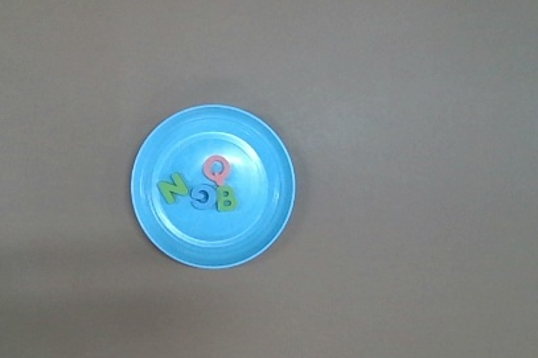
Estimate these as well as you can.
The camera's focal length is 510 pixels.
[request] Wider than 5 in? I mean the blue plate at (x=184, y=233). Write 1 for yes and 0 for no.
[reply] 1
